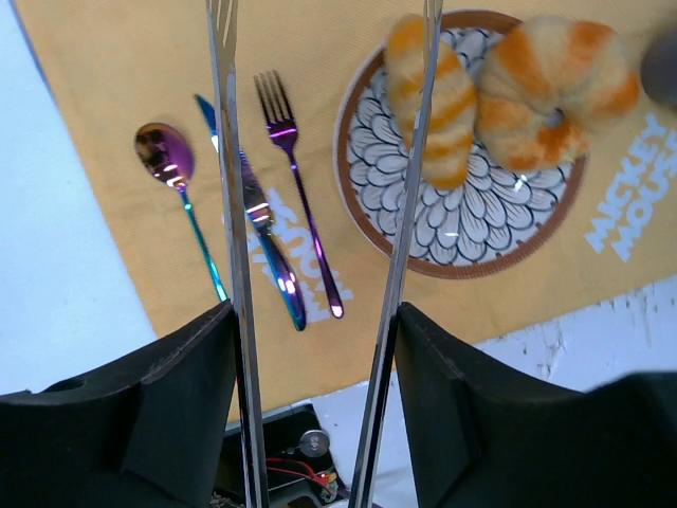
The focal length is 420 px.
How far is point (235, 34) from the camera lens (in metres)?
0.323

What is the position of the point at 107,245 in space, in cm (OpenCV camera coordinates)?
(-19.3, -1.3, 34.9)

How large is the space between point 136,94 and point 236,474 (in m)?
0.327

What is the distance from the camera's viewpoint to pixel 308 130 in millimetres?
342

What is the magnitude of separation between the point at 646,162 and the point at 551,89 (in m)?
0.163

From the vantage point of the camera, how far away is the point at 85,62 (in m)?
0.319

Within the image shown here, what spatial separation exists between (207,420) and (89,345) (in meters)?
0.316

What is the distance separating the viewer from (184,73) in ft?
1.070

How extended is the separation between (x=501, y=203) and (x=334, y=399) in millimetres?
236

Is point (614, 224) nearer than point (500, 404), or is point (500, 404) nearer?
point (500, 404)

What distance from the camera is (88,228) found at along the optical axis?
0.346 metres

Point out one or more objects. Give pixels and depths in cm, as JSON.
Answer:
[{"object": "spoon", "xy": [169, 158], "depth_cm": 31.9}]

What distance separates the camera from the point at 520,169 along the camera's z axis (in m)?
0.331

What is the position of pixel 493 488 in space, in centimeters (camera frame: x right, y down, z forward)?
(2.5, 3.6, 6.4)

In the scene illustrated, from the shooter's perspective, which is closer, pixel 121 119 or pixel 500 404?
pixel 500 404

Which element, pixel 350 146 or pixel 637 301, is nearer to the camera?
pixel 350 146

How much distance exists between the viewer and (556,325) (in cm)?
39.8

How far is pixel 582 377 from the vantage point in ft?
1.351
